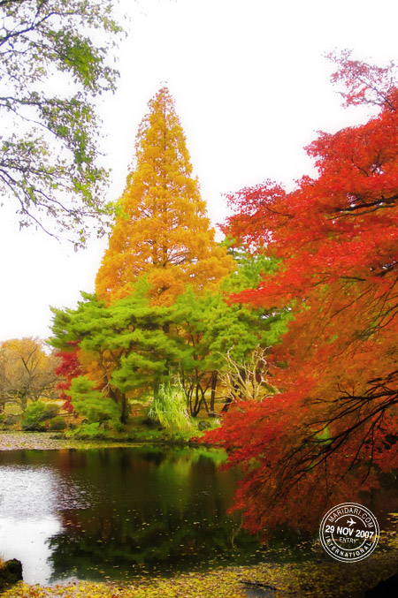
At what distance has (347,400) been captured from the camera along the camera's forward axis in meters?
4.22

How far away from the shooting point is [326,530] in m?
6.44

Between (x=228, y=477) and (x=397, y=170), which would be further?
(x=228, y=477)

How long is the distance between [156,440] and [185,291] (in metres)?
5.76

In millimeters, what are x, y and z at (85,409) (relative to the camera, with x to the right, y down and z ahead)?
(-4231, 4116, 16375)

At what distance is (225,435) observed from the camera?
4750mm

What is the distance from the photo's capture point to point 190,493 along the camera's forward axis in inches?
358

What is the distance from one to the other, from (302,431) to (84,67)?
15.7 ft

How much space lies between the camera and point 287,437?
4.30 metres

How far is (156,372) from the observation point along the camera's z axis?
16.3 meters

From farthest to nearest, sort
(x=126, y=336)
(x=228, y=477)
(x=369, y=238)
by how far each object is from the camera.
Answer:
(x=126, y=336), (x=228, y=477), (x=369, y=238)

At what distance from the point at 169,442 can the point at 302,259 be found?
12.7 meters

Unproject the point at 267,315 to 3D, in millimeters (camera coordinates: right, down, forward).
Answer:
(2598, 637, 16672)

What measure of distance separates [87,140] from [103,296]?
43.3 feet

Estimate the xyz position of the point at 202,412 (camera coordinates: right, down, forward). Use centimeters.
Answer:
(19, 528, 2052)

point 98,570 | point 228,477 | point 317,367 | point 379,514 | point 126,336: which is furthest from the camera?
point 126,336

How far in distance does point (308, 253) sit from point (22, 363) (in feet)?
82.4

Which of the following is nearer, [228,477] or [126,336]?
[228,477]

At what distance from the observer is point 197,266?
1755 cm

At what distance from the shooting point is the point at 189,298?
1692 cm

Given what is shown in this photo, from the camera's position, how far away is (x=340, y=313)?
4.40m

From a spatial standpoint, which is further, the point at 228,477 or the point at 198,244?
the point at 198,244

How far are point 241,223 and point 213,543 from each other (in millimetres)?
4672
